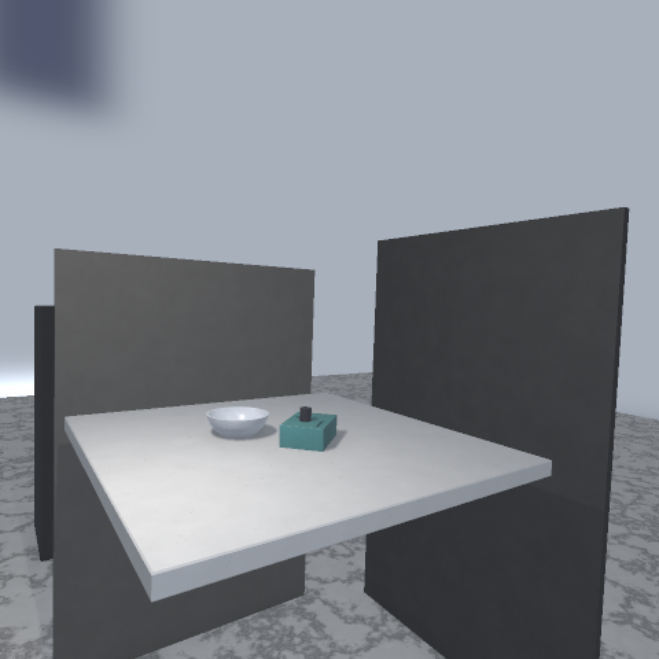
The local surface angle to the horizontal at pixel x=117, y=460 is 0°.
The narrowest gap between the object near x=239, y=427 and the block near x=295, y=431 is 0.043 m.
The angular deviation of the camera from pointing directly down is 87°.
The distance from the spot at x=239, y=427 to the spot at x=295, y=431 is 0.110 m.
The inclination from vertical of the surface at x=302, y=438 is 0°.
